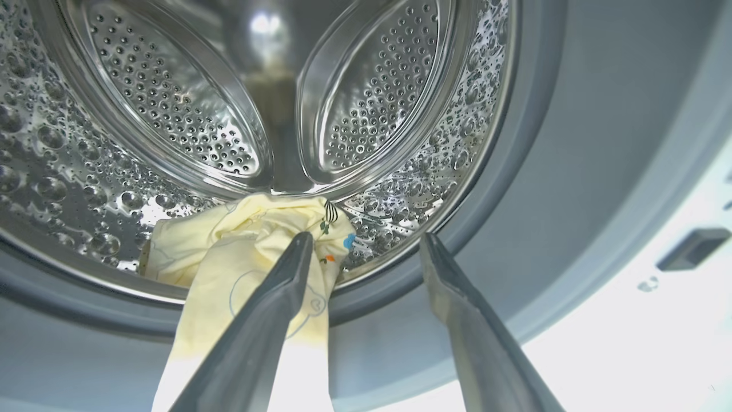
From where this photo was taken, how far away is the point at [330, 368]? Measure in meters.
0.186
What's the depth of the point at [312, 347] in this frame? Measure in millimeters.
189
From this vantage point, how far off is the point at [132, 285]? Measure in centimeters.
19.8
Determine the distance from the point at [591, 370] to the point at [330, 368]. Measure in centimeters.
16.1
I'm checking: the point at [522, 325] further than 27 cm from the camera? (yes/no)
No
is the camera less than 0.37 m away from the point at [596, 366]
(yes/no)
Yes
